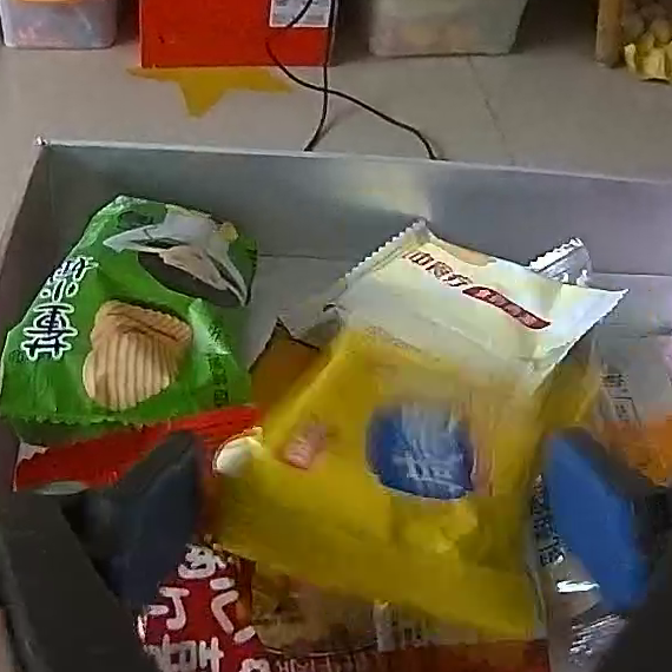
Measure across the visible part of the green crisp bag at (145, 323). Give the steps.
Physical size ≈ 5.1 cm
Edges: (25, 316), (240, 330)
Apparent size = sqrt((240 - 25)^2 + (330 - 316)^2) = 215 px
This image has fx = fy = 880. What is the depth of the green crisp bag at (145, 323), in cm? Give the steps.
Distance = focal length * physical size / apparent size = 880 * 5.1 / 215 = 20.9 cm
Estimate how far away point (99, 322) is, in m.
0.188
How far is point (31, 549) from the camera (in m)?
0.082
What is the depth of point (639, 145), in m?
1.002
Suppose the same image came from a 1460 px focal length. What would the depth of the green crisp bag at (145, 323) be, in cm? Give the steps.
Distance = focal length * physical size / apparent size = 1460 * 5.1 / 215 = 34.6 cm
